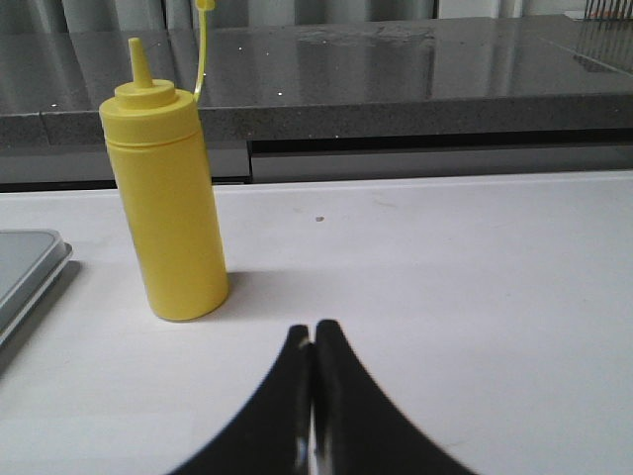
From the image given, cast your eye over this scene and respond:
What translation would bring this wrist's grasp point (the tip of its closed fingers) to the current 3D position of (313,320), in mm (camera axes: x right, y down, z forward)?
(-3, 40, 257)

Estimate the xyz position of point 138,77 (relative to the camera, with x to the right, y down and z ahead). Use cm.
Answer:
(-10.8, -9.2, 30.5)

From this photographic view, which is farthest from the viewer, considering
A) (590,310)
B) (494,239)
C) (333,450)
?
(494,239)

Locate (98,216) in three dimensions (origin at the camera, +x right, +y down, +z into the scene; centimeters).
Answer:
(-23.5, -1.1, 53.5)

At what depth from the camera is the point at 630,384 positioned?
12.18 inches

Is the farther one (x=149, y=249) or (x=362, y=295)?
(x=362, y=295)

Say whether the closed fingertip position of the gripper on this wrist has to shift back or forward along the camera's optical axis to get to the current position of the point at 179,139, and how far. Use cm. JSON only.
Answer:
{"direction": "forward", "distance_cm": 19.5}

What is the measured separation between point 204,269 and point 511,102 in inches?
14.90

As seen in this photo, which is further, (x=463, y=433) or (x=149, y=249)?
(x=149, y=249)

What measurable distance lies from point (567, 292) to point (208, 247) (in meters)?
0.28

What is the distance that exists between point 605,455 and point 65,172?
0.59 meters

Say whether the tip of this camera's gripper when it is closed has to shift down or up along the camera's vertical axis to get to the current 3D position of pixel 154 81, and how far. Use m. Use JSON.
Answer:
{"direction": "up", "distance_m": 0.127}

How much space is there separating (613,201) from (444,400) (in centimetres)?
34.2

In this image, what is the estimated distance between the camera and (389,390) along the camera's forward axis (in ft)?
1.03

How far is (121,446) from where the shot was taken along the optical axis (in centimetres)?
28.6

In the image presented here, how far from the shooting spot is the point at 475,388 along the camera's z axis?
1.021 ft

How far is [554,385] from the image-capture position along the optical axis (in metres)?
0.31

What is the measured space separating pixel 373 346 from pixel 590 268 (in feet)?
0.69

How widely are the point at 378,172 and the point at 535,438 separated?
1.210 ft

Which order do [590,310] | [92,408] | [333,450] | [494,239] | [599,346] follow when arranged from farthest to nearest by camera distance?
[494,239], [590,310], [599,346], [92,408], [333,450]

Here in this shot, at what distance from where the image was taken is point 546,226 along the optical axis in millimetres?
480

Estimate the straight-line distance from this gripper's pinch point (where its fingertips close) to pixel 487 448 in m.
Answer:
0.21

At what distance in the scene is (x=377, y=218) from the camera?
507mm

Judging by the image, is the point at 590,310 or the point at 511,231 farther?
the point at 511,231

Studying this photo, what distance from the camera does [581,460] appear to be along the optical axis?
0.874 ft

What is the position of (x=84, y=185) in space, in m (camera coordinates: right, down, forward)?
(-0.280, -0.050, 0.600)

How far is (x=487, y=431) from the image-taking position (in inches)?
11.18
